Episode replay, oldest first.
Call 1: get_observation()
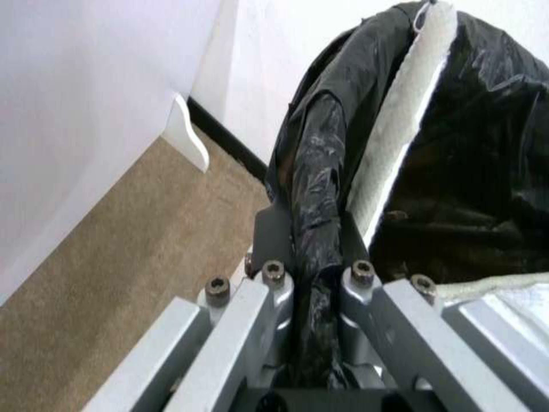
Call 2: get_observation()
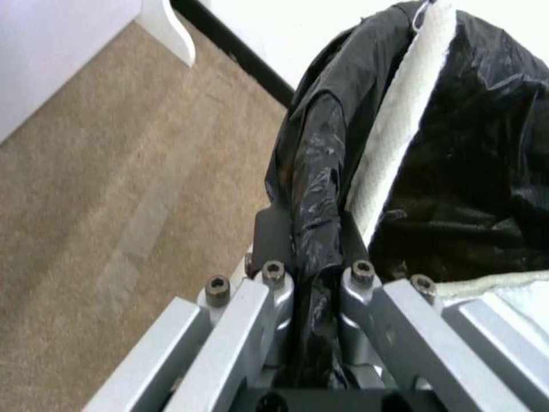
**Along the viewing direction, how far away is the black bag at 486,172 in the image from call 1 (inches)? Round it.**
8

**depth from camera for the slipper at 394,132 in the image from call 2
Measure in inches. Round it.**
5

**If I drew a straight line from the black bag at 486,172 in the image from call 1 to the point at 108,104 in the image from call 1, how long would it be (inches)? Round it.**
19

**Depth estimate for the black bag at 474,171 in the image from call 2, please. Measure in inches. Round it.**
8

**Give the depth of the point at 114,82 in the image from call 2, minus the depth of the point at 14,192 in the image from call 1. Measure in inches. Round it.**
8

